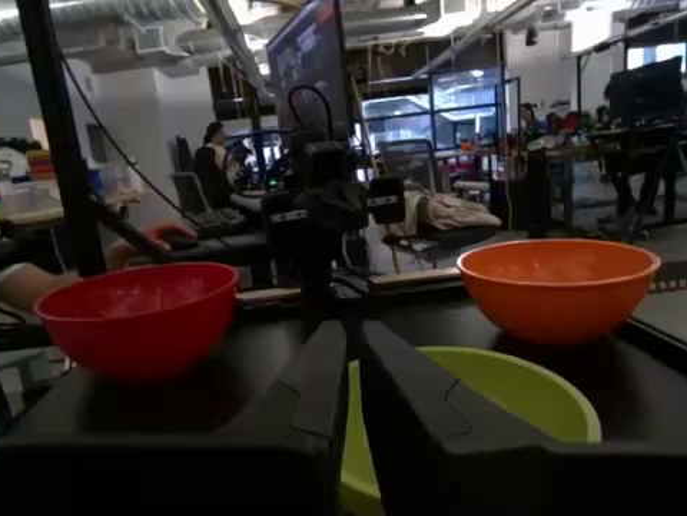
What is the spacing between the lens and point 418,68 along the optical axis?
5.292m

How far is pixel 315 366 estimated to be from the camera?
80 millimetres

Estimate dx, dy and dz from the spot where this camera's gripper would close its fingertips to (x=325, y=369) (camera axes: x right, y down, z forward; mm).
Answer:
(-4, 0, -30)

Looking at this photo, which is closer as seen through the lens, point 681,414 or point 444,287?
point 681,414

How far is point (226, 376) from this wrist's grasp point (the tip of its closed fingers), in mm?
480

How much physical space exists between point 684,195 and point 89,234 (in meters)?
4.644

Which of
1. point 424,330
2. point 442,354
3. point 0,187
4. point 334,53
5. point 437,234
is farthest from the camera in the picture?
point 437,234

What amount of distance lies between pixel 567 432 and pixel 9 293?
32.10 inches

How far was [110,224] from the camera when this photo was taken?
0.685 m

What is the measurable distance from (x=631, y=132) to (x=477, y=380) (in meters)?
4.154

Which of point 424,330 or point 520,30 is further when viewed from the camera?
point 520,30

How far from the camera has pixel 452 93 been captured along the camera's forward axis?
524.5cm

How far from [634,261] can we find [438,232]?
2.241 metres

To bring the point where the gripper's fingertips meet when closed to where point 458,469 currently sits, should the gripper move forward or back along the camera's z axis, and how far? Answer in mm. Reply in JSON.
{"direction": "back", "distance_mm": 53}

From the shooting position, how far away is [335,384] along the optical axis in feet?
0.239

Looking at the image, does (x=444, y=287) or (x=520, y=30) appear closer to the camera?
(x=444, y=287)

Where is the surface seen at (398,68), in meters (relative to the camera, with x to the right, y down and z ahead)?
(0.603, -2.109, 5.255)

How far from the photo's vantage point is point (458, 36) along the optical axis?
5279 millimetres

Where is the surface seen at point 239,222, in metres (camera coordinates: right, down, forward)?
(-0.285, -0.095, 1.255)

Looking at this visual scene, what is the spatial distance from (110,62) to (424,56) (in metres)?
3.320

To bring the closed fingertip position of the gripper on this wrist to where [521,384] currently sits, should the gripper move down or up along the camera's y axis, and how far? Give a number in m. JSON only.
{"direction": "down", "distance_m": 0.076}

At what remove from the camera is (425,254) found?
2.819 meters

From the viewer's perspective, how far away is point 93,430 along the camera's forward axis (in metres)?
0.451

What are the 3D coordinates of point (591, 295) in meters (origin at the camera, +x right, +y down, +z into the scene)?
(0.250, 0.039, 0.492)

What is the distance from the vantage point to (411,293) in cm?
76.3

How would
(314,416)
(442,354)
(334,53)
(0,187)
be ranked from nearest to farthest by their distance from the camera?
(314,416) < (442,354) < (334,53) < (0,187)

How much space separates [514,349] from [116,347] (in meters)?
0.452
